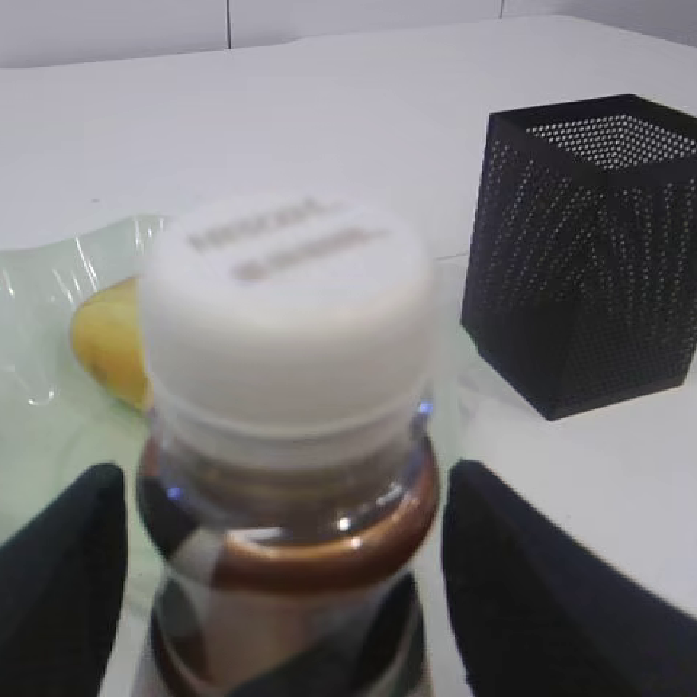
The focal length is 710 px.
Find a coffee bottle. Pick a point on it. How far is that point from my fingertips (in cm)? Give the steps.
Where the fingertips would meet: at (285, 512), depth ≈ 12.0 cm
Coffee bottle: at (288, 479), depth ≈ 7.0 cm
Forward = object depth - fingertip depth = 7.0 - 12.0 = -5.0 cm
Right of the fingertips ≈ -0.1 cm
Down from the fingertips ≈ -1.6 cm
Distance = √(forward² + right² + down²) = √((-5.0)² + (-0.1)² + (-1.6)²) = 5.3 cm
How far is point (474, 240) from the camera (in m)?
0.32
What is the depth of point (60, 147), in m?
0.60
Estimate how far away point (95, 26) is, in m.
0.85
